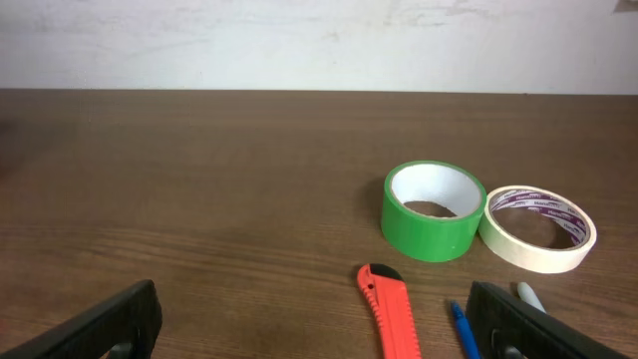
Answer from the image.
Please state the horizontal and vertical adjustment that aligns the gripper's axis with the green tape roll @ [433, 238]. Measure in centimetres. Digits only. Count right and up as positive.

+9.8, -8.8

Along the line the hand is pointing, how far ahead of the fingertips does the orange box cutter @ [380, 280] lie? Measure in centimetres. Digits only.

13.2

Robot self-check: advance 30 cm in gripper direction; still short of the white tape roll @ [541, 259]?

No.

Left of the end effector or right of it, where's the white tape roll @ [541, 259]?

right

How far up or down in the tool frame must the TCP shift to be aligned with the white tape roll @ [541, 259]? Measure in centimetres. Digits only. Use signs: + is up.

-10.2

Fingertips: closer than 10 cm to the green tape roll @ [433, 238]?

No.

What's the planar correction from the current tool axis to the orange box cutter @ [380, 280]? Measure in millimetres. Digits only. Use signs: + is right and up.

+51, -112

